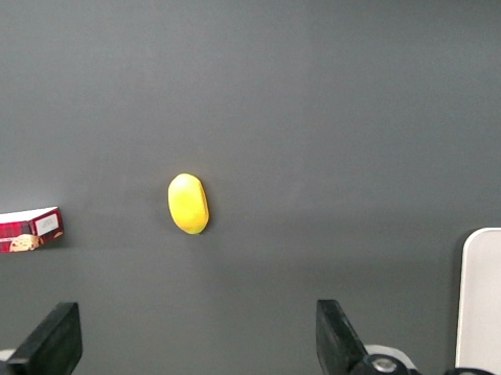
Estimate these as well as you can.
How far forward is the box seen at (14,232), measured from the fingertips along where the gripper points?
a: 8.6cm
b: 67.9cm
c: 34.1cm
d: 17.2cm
c
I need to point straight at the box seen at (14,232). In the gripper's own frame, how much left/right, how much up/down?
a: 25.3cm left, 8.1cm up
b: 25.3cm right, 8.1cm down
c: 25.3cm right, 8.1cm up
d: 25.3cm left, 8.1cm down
d
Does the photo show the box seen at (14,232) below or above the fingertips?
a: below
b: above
b
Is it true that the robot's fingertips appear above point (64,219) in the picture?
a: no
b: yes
a
